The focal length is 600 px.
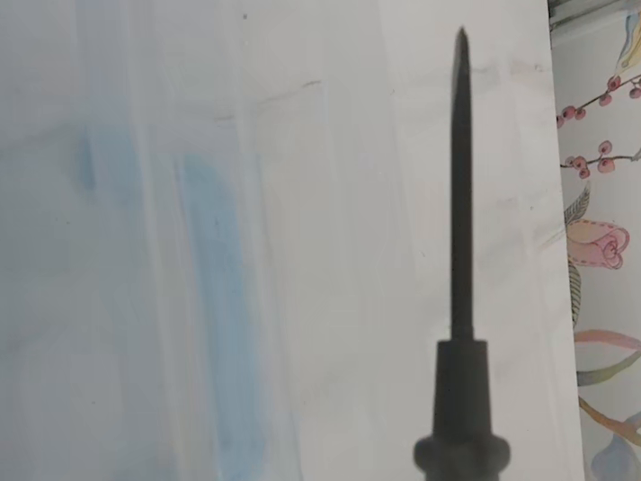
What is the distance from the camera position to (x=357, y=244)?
12.58 inches

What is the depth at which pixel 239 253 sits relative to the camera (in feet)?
0.878

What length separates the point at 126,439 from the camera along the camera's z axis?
8.73 inches

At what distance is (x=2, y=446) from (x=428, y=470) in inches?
6.05

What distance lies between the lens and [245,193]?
0.277 m

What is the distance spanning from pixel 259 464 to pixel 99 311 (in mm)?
84

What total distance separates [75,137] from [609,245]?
0.494m

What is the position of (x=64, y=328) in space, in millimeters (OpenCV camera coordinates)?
(-77, 27, 216)

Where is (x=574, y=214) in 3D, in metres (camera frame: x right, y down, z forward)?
(0.266, -0.026, 0.594)

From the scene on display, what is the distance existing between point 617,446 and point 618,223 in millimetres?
204

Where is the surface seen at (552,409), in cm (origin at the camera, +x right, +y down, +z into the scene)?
(18.1, 12.4, 44.0)

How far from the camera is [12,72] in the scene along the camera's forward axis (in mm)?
223

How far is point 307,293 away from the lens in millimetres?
290

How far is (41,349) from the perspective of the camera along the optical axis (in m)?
0.211

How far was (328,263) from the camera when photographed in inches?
11.93

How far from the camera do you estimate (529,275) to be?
0.446 metres
